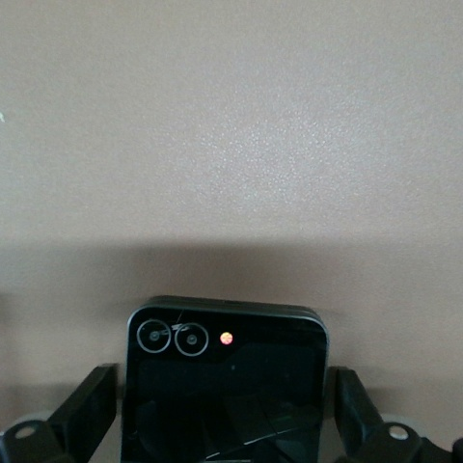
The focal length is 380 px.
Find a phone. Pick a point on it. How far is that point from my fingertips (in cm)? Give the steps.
Where the fingertips would meet: at (226, 377), depth ≈ 16.4 cm
Phone: at (224, 385), depth ≈ 13.2 cm
Ahead = object depth - fingertip depth = 13.2 - 16.4 = -3.2 cm
Right of the fingertips ≈ 0.1 cm
Down from the fingertips ≈ -0.9 cm
Total distance = sqrt(ahead^2 + right^2 + down^2) = sqrt((-3.2)^2 + 0.1^2 + (-0.9)^2) = 3.3 cm
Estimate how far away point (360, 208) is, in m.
0.143
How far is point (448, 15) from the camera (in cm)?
13.8
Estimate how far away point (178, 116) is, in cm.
14.1
